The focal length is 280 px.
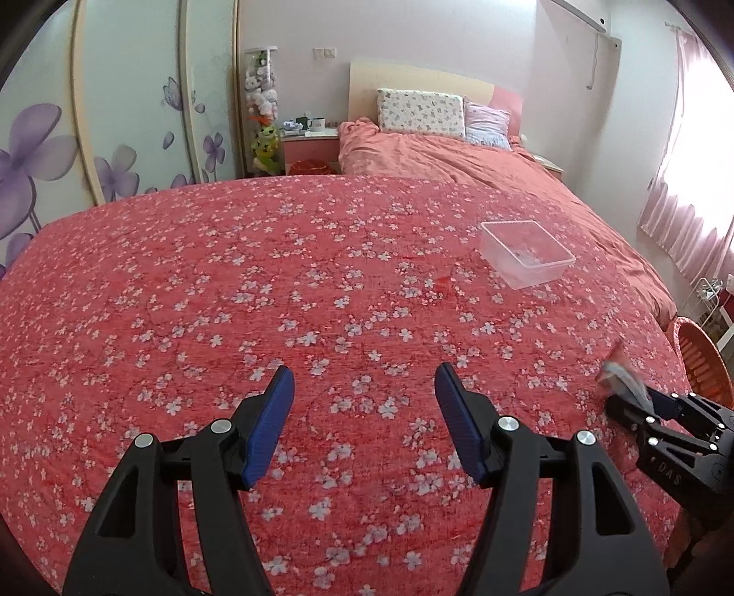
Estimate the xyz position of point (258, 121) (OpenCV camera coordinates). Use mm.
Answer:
(-809, -1327, 1703)

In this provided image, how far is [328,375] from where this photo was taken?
164mm

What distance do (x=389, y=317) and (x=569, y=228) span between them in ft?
1.22

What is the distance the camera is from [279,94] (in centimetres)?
170.4

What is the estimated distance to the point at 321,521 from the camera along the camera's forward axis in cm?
10.3

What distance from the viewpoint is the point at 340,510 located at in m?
0.11

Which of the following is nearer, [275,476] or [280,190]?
[275,476]

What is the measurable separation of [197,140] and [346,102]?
1195 millimetres

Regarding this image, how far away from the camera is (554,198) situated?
3.992 feet

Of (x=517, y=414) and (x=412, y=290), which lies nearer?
(x=517, y=414)

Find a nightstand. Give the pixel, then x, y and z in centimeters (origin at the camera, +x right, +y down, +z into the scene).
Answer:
(310, 147), at (-38.7, -105.1, 173.6)

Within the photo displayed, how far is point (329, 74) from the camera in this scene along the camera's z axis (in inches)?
64.62

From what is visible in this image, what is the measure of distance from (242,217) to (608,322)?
419 millimetres

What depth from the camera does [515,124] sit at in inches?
73.62

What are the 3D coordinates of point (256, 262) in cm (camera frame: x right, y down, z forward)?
(-9.7, -3.2, 23.5)

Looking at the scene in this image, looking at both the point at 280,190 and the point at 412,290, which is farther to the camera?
the point at 280,190

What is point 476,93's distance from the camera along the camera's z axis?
171.5 cm

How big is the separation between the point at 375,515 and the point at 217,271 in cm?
22.0
